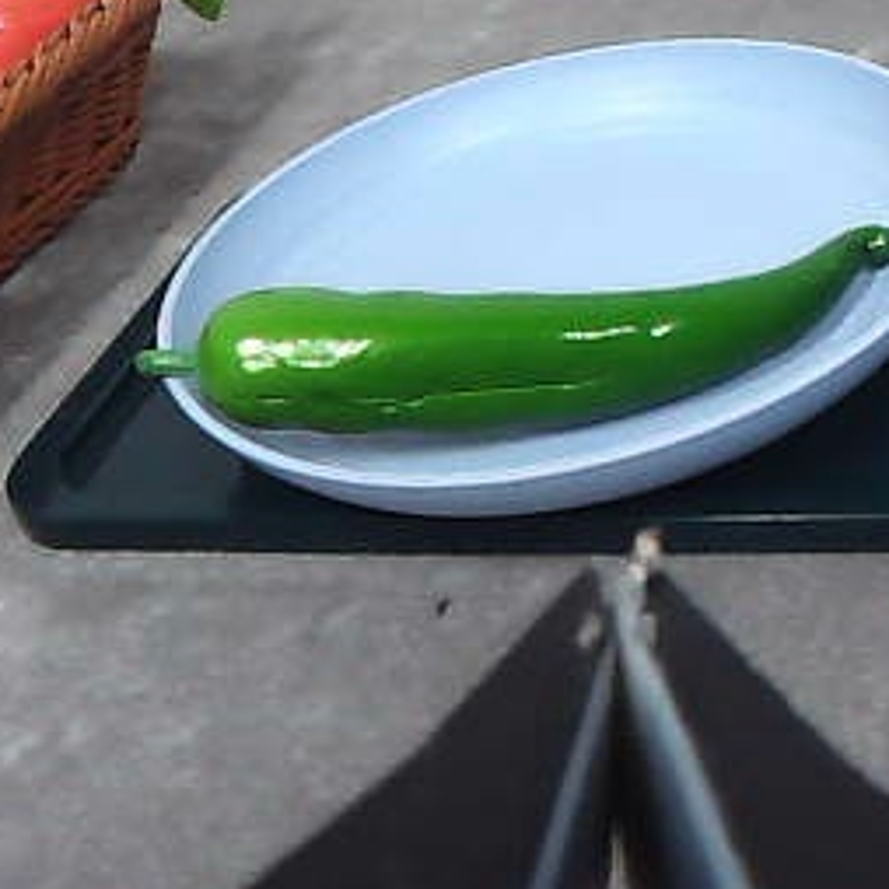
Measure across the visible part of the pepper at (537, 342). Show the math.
Real size ≈ 13.9 cm
Opposite edges: (199, 378), (825, 312)
Size in the image = √((825 − 199)² + (378 − 312)²) = 629 px
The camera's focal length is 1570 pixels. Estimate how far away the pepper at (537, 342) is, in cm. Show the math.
Distance = focal length × real size / size in the image = 1570 × 13.9 / 629 = 34.7 cm
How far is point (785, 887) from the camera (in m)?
0.081
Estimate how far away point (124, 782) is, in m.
0.300
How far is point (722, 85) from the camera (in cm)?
43.8
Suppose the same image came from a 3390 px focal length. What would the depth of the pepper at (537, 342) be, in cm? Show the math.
Distance = focal length × real size / size in the image = 3390 × 13.9 / 629 = 74.9 cm
